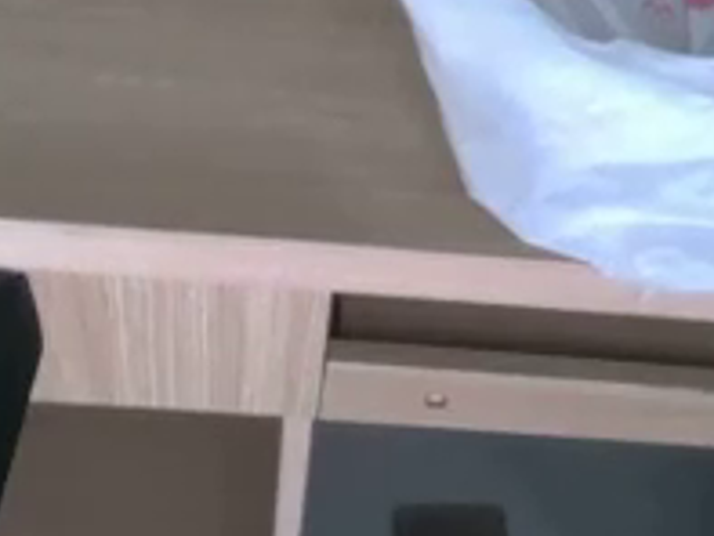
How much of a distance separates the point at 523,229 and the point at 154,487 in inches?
25.49

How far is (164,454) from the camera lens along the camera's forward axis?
1048 millimetres

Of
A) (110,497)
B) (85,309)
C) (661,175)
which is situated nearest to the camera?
(661,175)

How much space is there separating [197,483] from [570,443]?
0.427 m

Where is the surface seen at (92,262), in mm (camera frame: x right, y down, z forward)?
(-102, -1, 468)

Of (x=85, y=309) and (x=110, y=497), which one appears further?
(x=110, y=497)

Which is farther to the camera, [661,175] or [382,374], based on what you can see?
[382,374]

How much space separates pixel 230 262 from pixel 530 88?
5.21 inches

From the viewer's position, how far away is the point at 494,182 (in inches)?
18.07

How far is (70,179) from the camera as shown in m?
0.472

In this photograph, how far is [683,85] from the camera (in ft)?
1.439

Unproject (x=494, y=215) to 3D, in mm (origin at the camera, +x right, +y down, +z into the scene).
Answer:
(56, -20, 485)

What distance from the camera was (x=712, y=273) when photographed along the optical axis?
447 millimetres

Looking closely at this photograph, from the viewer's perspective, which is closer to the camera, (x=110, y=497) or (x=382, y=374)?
(x=382, y=374)

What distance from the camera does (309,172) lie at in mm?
489

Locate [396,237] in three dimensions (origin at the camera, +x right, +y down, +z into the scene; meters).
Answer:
(0.016, -0.011, 0.471)

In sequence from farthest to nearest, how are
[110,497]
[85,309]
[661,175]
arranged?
[110,497] > [85,309] > [661,175]

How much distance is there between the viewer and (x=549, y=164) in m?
0.447

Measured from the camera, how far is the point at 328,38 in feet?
1.788

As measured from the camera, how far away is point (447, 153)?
506mm

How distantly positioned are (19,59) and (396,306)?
0.193 meters

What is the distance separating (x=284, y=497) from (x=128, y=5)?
288 millimetres

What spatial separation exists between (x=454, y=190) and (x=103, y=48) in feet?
0.539
